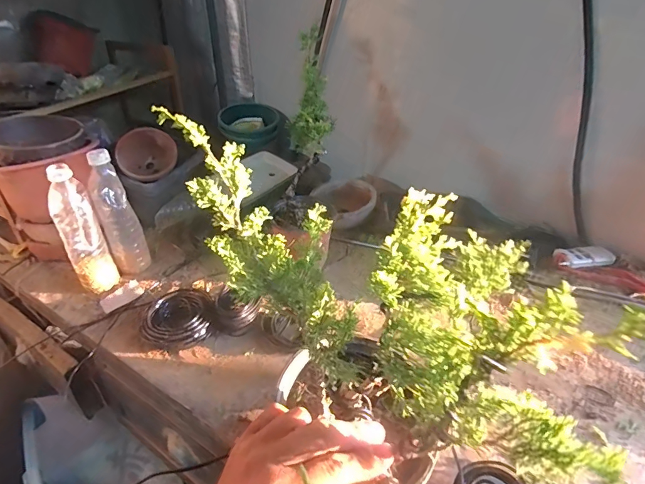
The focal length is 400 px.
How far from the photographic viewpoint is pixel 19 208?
610 millimetres

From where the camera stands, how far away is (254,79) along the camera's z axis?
3.065ft

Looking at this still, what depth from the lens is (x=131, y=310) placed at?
58.4 cm

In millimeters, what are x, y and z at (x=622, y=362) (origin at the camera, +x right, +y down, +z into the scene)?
(359, 146, 524)

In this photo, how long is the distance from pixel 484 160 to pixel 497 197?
7.3 centimetres

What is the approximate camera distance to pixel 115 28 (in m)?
1.089

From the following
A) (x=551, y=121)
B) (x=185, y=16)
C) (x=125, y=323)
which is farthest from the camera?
(x=185, y=16)

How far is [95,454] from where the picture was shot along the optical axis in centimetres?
72.4

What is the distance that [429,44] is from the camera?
74.5 centimetres

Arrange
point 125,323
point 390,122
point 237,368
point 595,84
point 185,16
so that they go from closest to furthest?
point 237,368 → point 125,323 → point 595,84 → point 390,122 → point 185,16

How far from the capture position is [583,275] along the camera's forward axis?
656mm

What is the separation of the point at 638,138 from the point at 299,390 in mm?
612

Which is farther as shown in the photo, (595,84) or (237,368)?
(595,84)

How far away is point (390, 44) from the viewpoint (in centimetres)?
75.8

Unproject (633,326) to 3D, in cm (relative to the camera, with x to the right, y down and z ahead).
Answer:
(40.3, 11.0, 56.8)

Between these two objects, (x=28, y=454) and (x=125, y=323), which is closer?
(x=125, y=323)

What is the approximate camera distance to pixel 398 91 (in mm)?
782

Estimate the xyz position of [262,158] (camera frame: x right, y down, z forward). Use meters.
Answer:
(-0.132, -0.180, 0.855)

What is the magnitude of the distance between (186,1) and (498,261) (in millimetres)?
1031

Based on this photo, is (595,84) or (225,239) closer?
(225,239)

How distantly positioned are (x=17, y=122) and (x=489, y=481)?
78.8 cm

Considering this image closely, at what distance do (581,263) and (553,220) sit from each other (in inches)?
4.41

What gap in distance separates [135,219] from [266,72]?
0.491 metres
